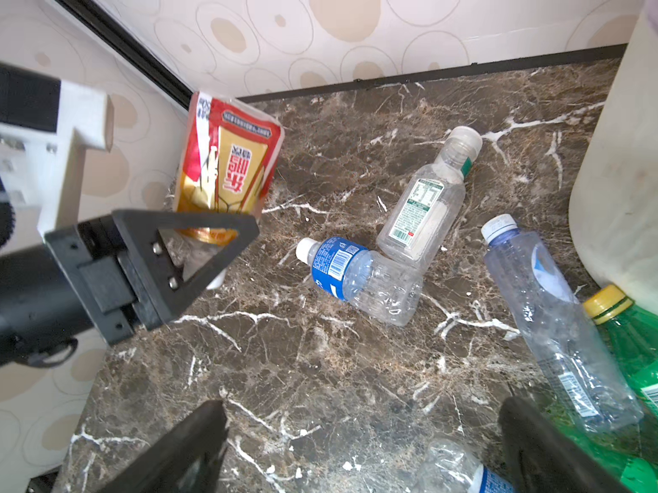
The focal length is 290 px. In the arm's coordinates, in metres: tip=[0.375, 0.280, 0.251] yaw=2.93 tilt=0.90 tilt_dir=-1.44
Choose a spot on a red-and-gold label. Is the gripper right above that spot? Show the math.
Red-and-gold label: at (227, 167)
Spot straight below the gripper: (446, 381)
Error right in the picture ≈ -0.103 m
Error up in the picture ≈ 0.131 m
Picture right, in the arm's axes = (cos(yaw), sin(yaw)) = (cos(2.93), sin(2.93)) = (-0.978, 0.210)
Picture up, in the arm's axes = (-sin(yaw), cos(yaw)) = (-0.210, -0.978)
Move = error right × picture right + error up × picture up = -0.103 × (-0.978, 0.210) + 0.131 × (-0.210, -0.978) = (0.073, -0.150) m
Target = tip + move = (0.375, 0.280) + (0.073, -0.150) = (0.448, 0.130) m
Distance to move = √(0.073² + (-0.150)²) = 0.167 m
Lined up (within 0.02 m)? 0.167 ≥ 0.02, so no
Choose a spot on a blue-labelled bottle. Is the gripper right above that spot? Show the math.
Blue-labelled bottle: at (353, 274)
Spot straight below the gripper: (446, 381)
Error right in the picture ≈ -0.079 m
Error up in the picture ≈ 0.102 m
Picture right, in the arm's axes = (cos(yaw), sin(yaw)) = (cos(2.93), sin(2.93)) = (-0.978, 0.210)
Picture up, in the arm's axes = (-sin(yaw), cos(yaw)) = (-0.210, -0.978)
Move = error right × picture right + error up × picture up = -0.079 × (-0.978, 0.210) + 0.102 × (-0.210, -0.978) = (0.056, -0.116) m
Target = tip + move = (0.375, 0.280) + (0.056, -0.116) = (0.431, 0.164) m
Distance to move = √(0.056² + (-0.116)²) = 0.129 m
Lined up (within 0.02 m)? 0.129 ≥ 0.02, so no
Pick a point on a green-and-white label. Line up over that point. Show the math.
Green-and-white label: at (425, 204)
Spot straight below the gripper: (446, 381)
Error right in the picture ≈ 0.004 m
Error up in the picture ≈ 0.163 m
Picture right, in the arm's axes = (cos(yaw), sin(yaw)) = (cos(2.93), sin(2.93)) = (-0.978, 0.210)
Picture up, in the arm's axes = (-sin(yaw), cos(yaw)) = (-0.210, -0.978)
Move = error right × picture right + error up × picture up = 0.004 × (-0.978, 0.210) + 0.163 × (-0.210, -0.978) = (-0.038, -0.159) m
Target = tip + move = (0.375, 0.280) + (-0.038, -0.159) = (0.337, 0.121) m
Distance to move = √((-0.038)² + (-0.159)²) = 0.163 m
Lined up already (within 0.02 m)? 0.163 ≥ 0.02, so no
